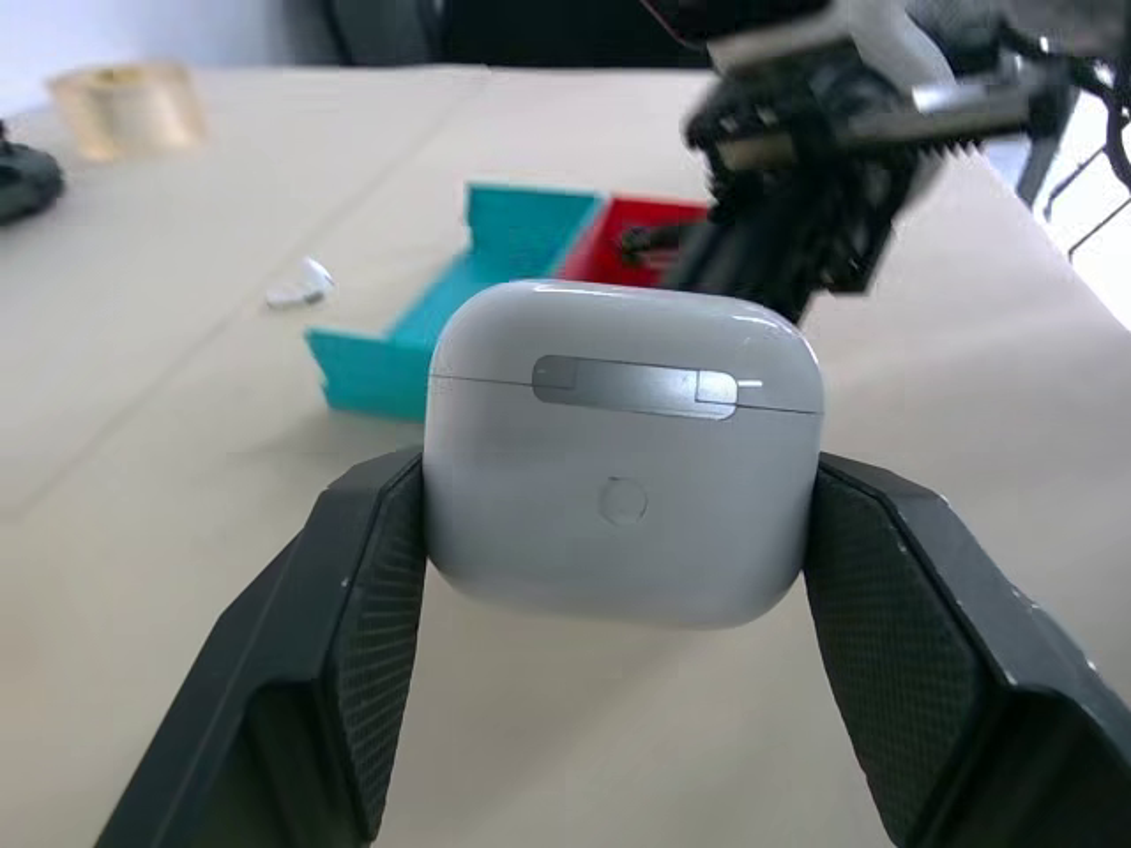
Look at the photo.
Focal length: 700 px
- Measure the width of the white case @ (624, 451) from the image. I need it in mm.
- Around 52 mm
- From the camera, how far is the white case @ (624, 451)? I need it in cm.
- Around 9 cm
